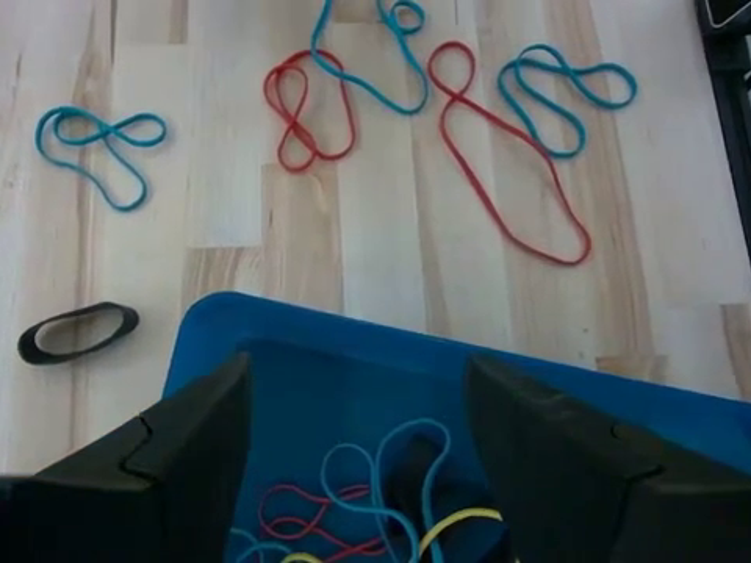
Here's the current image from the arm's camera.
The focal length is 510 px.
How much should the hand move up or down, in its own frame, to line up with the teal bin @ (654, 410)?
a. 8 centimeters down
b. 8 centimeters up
a
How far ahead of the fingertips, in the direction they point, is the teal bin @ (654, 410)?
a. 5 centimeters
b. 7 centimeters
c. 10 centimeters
c
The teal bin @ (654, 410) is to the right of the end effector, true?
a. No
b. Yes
b
